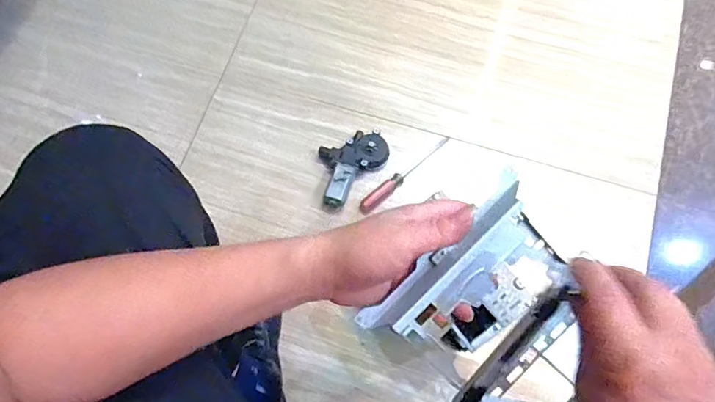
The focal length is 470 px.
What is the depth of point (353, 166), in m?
0.81
